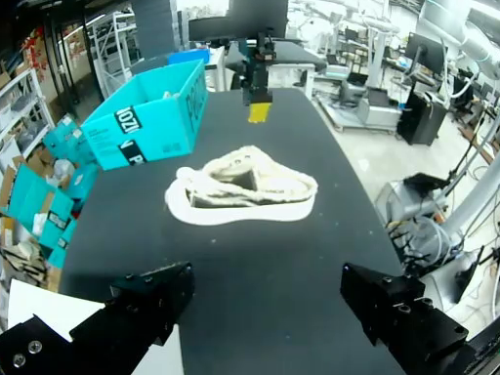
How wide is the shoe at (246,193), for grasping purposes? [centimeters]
Roughly 11.7 centimetres.
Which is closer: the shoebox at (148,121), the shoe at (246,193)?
The shoe.
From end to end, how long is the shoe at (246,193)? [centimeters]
Roughly 25.9 centimetres.
